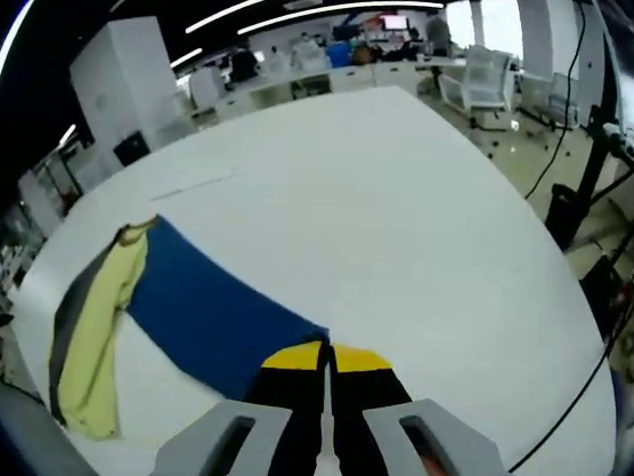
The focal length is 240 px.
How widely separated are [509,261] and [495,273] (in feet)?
0.081

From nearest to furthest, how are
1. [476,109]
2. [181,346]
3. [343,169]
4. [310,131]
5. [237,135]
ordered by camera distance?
[181,346] → [343,169] → [310,131] → [237,135] → [476,109]

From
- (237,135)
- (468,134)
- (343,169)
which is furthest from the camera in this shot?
(468,134)

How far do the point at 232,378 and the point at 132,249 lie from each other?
1.161 ft

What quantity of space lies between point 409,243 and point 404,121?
38.4 centimetres

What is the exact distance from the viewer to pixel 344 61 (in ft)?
5.984

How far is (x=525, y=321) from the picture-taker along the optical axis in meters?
0.139

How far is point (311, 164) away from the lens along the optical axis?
0.407 meters

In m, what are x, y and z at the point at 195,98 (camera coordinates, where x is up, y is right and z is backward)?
(1.461, -1.297, -2.017)

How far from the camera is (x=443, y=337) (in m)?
0.158

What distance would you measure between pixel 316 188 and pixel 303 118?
0.415 m

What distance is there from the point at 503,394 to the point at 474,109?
2.023m

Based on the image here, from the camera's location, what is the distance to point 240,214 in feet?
1.145

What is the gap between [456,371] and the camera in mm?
136

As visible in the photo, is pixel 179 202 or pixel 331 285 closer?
pixel 331 285

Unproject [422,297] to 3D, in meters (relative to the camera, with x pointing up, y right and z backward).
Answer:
(-0.051, 0.090, -0.189)

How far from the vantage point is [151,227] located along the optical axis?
39.2 centimetres

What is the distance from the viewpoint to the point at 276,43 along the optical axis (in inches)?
235.20

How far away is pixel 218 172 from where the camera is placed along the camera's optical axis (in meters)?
0.499

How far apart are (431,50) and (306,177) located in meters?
4.448

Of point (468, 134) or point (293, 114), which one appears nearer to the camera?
point (293, 114)

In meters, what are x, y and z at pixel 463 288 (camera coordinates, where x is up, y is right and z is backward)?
(-0.044, 0.128, -0.182)

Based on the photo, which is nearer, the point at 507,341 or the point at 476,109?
the point at 507,341
